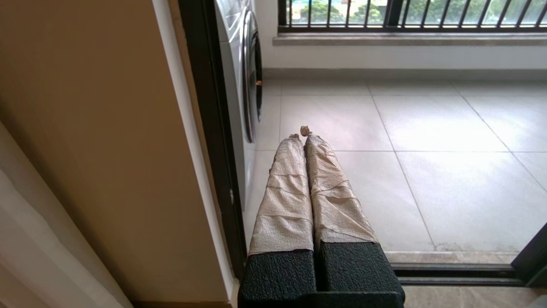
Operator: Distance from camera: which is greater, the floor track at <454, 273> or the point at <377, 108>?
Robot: The point at <377, 108>.
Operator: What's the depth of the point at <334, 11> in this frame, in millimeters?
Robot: Around 2113 millimeters.
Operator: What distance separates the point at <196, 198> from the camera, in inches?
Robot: Around 24.9 inches.
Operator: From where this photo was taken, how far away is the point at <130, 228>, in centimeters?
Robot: Around 71.3 centimeters.
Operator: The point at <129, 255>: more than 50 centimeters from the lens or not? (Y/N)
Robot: Y.
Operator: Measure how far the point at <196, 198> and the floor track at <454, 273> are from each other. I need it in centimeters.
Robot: Around 88.6 centimeters.
